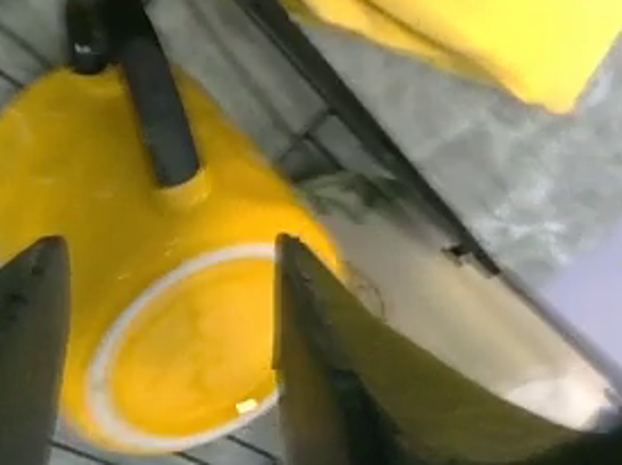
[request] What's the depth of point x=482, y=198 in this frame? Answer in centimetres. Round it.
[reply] 46 centimetres
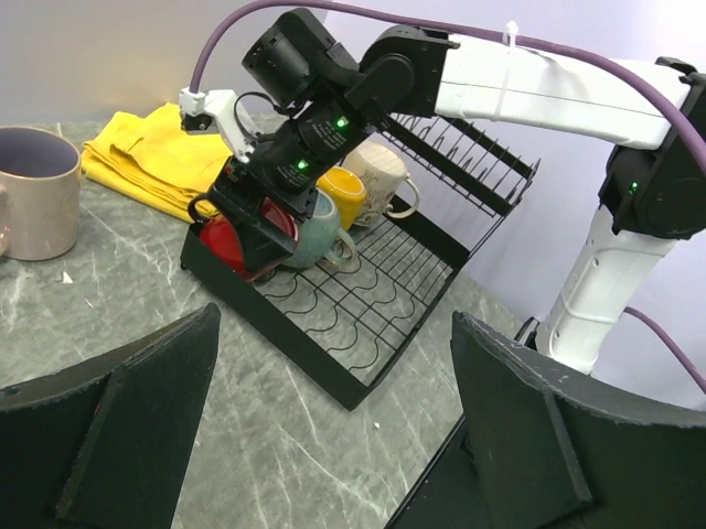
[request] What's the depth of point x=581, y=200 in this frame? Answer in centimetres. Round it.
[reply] 72 centimetres
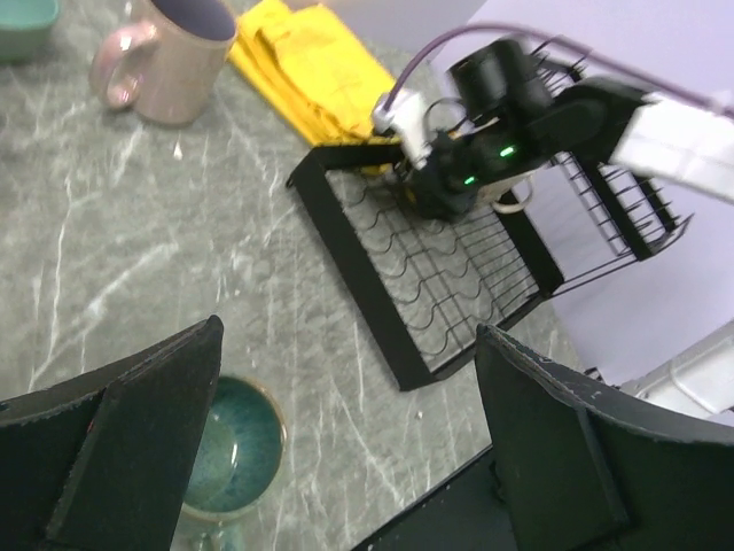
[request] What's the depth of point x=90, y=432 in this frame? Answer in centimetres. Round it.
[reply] 8 centimetres
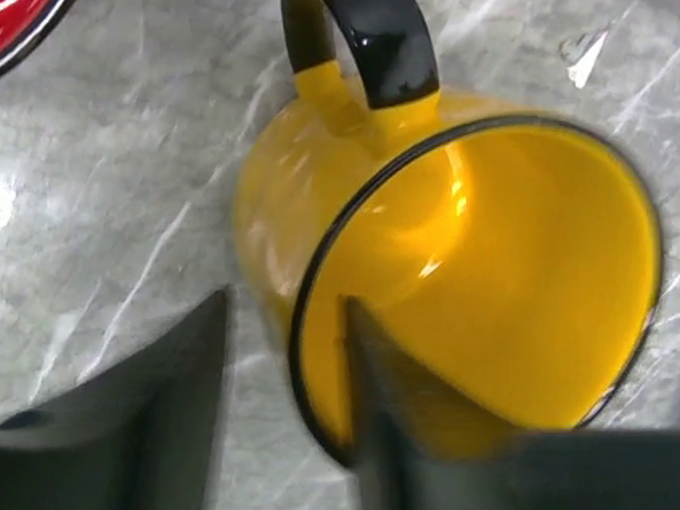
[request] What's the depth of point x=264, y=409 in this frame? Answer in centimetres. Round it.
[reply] 23 centimetres
